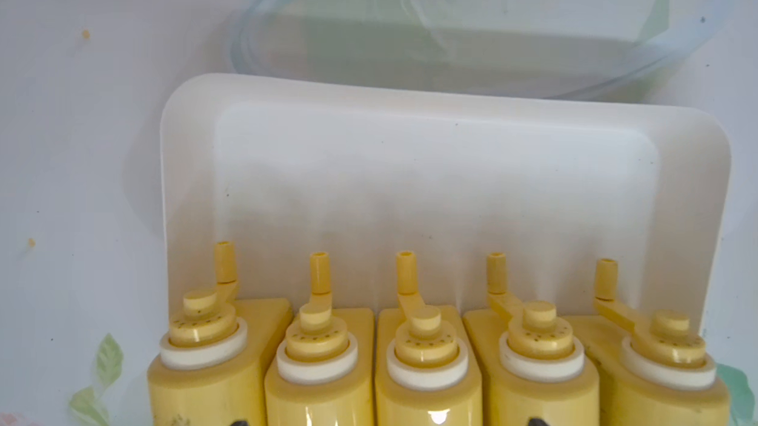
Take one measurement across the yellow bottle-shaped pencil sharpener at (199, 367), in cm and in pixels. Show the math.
Real size ≈ 4.5 cm
Opposite edges: (153, 361), (263, 377)
Size in the image = sqrt((263 - 153)^2 + (377 - 361)^2) = 111 px
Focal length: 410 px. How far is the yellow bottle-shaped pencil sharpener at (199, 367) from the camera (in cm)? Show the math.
Distance = focal length * real size / size in the image = 410 * 4.5 / 111 = 16.6 cm
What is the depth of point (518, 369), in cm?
16.9
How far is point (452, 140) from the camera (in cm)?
23.0
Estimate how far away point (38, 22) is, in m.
0.220
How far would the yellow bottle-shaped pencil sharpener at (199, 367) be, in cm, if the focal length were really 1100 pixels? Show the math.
Distance = focal length * real size / size in the image = 1100 * 4.5 / 111 = 44.6 cm
